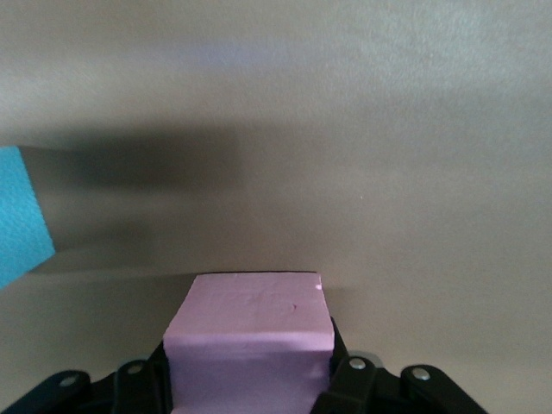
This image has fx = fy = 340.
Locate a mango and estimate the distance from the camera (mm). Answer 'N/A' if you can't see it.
N/A

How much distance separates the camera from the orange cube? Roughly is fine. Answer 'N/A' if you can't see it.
N/A

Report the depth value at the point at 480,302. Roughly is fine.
171 mm

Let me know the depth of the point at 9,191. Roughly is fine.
141 mm

